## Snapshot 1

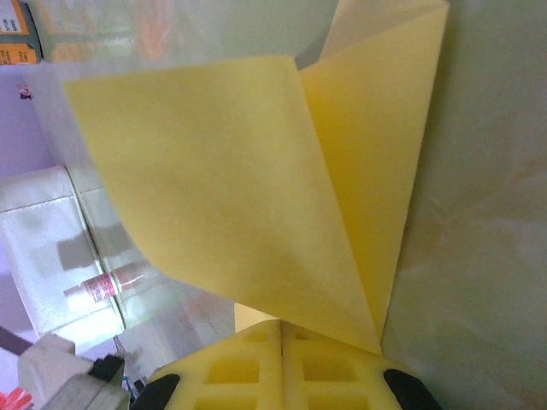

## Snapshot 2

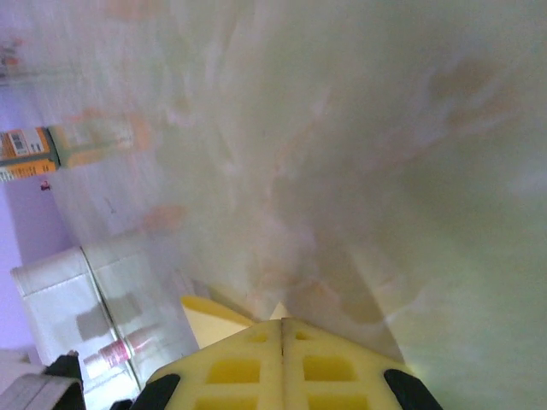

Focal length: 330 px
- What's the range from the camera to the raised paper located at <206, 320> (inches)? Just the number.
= 5.3
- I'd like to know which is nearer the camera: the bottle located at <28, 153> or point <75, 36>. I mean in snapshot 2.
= point <75, 36>
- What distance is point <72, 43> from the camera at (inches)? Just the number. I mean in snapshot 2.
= 7.1
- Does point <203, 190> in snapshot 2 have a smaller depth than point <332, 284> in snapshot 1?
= no
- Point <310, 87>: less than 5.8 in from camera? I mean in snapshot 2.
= yes
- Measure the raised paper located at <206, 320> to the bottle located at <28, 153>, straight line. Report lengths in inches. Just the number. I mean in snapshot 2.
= 13.7
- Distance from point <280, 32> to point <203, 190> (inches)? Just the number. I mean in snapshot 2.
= 2.4
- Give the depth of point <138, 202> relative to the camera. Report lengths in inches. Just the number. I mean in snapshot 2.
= 7.0
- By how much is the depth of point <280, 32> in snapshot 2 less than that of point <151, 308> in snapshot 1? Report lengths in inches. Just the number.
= 8.0
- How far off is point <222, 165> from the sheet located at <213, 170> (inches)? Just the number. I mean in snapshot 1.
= 0.1
